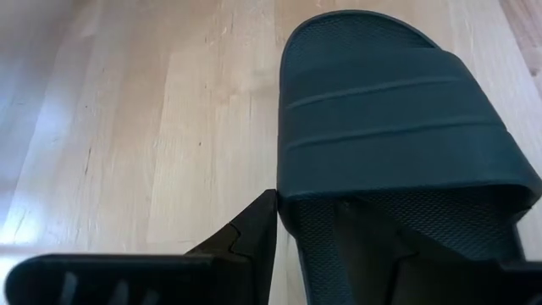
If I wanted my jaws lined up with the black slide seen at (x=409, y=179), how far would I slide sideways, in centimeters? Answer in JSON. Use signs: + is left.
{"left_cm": -3.5}

